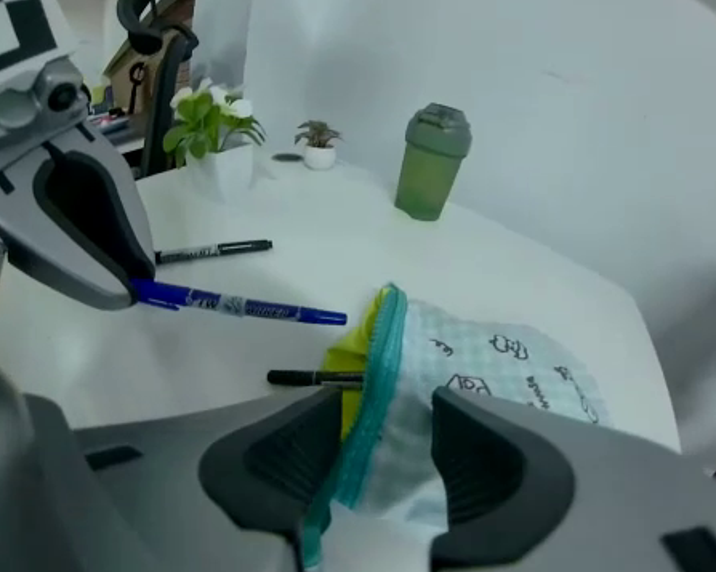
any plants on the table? yes, potted ones
The point at (484,112) is how far from the camera (cm)? Digits only. 35.5
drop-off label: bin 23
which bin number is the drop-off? The drop-off is bin 23.
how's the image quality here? a bit soft, low-res
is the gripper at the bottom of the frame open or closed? open
